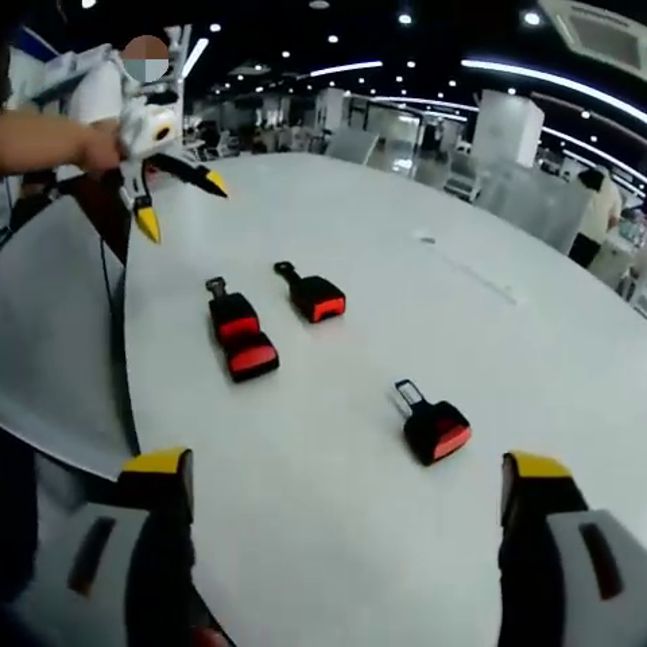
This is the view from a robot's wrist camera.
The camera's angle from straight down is 50°.
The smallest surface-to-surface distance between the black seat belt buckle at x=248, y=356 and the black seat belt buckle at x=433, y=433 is 121 mm.
